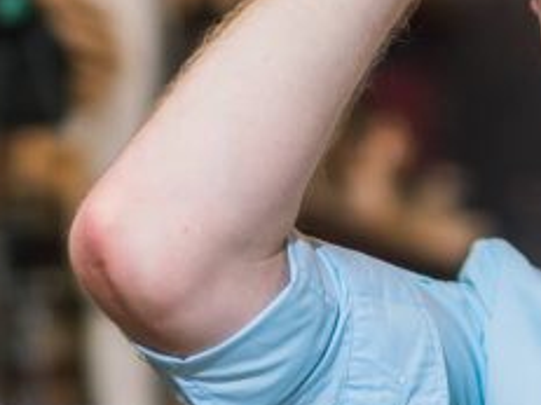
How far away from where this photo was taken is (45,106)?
11.0ft

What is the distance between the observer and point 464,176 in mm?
4690

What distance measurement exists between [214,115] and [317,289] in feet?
0.45

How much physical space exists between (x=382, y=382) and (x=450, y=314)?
0.11m

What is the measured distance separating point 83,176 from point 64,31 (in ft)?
0.96

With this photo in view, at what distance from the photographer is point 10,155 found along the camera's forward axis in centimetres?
351

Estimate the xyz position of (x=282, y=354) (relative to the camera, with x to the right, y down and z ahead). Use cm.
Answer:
(1, 10, 151)

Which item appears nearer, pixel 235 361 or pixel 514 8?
pixel 235 361

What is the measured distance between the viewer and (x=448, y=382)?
1.58m

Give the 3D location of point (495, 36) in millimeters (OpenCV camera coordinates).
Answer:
(475, -352, 4739)

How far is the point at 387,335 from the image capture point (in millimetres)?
1551

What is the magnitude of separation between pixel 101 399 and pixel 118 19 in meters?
0.65

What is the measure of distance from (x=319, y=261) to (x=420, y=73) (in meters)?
3.21

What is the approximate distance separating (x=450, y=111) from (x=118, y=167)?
10.7 feet

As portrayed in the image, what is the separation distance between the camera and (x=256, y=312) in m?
1.51

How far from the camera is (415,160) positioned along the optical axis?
472cm

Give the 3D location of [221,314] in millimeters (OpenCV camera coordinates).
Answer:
(-32, 74, 1495)

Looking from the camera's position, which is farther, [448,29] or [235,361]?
[448,29]

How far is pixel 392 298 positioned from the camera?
1.58m

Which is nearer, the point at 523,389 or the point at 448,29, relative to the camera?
the point at 523,389

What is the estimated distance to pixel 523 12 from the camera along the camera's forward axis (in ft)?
15.5
